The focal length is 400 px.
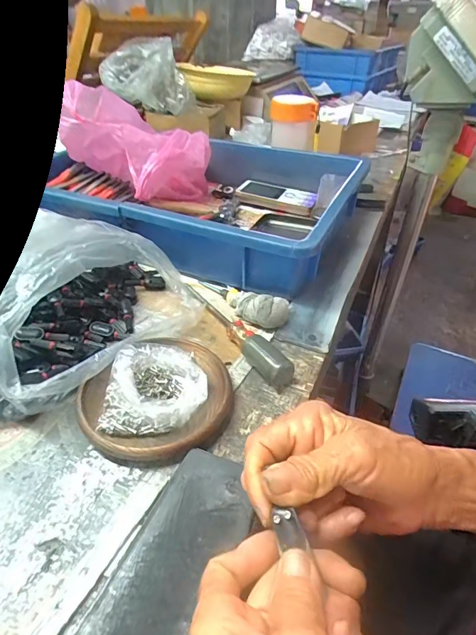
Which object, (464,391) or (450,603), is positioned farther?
(464,391)

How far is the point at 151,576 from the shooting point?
0.699 feet

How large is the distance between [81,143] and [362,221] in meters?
0.40

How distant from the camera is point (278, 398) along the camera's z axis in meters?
0.33

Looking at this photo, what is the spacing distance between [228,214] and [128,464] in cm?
37.7

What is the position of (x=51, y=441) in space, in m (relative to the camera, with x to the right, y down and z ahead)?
(-0.137, 0.091, 0.293)

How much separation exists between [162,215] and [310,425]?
280mm

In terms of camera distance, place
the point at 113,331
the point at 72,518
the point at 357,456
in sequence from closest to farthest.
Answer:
the point at 357,456 → the point at 72,518 → the point at 113,331

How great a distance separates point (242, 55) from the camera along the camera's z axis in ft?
4.61

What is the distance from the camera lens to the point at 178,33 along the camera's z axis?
45.80 inches

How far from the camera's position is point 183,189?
23.63 inches

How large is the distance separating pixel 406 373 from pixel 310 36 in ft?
3.90

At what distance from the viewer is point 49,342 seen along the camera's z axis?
34.1 cm

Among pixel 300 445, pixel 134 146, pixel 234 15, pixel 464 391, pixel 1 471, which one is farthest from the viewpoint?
pixel 234 15

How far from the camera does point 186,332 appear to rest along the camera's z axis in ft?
1.27

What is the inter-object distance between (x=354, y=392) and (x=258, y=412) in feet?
2.65

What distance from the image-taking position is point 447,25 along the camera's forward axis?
524mm

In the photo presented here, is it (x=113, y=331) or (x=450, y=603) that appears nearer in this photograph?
(x=450, y=603)

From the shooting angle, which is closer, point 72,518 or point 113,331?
point 72,518

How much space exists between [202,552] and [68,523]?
87 millimetres

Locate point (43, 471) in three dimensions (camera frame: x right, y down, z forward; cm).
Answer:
(-13.3, 10.5, 27.3)

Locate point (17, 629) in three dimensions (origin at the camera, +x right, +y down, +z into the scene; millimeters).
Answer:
(-112, 159, 204)

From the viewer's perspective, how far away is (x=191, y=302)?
0.42 meters
